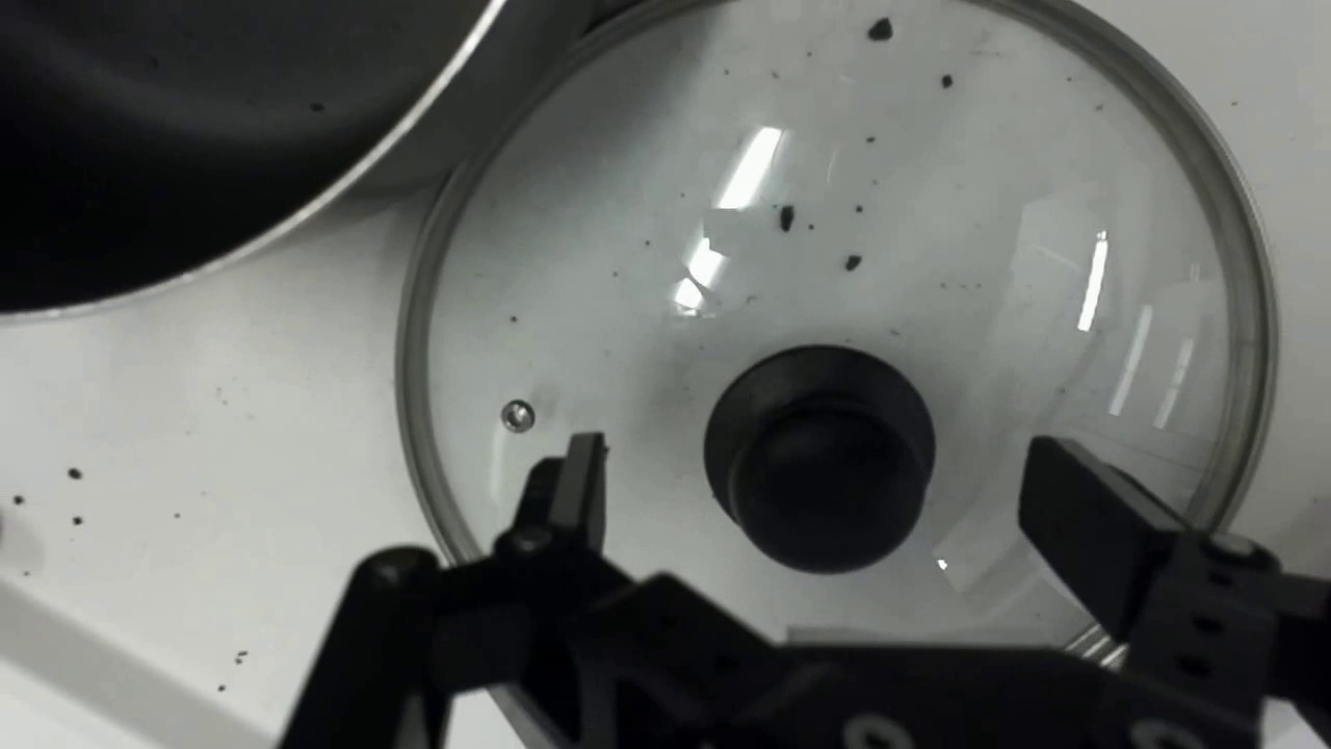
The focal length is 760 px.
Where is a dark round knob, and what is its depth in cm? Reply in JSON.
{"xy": [825, 474], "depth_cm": 19.4}
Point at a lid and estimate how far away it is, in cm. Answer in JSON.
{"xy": [866, 199], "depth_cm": 21.4}
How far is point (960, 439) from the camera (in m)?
0.234
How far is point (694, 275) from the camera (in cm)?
22.5
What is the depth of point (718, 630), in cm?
9.1
